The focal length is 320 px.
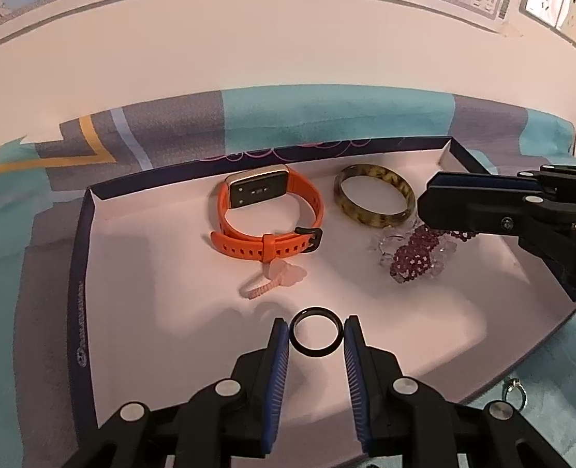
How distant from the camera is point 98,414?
104mm

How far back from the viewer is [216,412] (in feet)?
0.221

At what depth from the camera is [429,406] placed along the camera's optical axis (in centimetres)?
6.4

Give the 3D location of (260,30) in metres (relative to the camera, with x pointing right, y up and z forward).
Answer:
(-0.026, 0.166, 0.222)

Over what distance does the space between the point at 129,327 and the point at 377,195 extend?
0.620 ft

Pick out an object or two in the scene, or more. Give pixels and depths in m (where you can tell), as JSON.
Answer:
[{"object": "pink charm", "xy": [275, 279], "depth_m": 0.172}, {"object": "black ring", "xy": [315, 340]}, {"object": "tray", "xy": [85, 285], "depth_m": 0.144}, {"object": "orange watch", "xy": [272, 218], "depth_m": 0.207}]

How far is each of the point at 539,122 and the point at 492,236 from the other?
32.8 cm

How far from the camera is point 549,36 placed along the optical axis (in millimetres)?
266

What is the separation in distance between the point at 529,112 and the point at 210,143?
44.7cm

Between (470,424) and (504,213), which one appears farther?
(504,213)

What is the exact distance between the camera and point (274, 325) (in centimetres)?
11.3

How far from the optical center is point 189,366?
0.457 feet

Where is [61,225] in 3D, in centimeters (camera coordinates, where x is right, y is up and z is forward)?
(-16.8, 0.8, 19.1)

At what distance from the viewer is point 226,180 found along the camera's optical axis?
194 mm

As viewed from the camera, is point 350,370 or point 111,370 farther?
point 111,370

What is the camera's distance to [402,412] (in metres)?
0.067

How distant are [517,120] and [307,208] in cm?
37.0

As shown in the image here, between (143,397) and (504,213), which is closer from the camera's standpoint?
(504,213)
